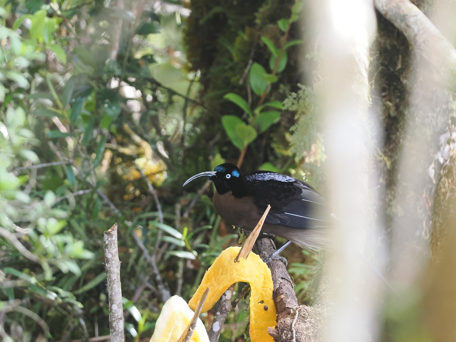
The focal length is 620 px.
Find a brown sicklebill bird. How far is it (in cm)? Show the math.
Location: (282, 198)
Edge pixels: (194, 175), (330, 227)
Apparent span = √((330 − 194)² + (227 − 175)²) = 146 px
True span ≈ 19.2 cm
Distance from the camera = focal length × true span / apparent span = 620 × 19.2 / 146 = 81.5 cm
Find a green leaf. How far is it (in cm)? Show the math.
Location: (231, 129)
Edge pixels: (227, 115), (240, 150)
Apparent span = √((240 − 227)² + (150 − 115)²) = 37 px
True span ≈ 6.5 cm
Distance from the camera = focal length × true span / apparent span = 620 × 6.5 / 37 = 108.9 cm
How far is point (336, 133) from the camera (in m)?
0.796
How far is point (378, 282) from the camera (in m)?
0.770
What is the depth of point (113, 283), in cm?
58.7
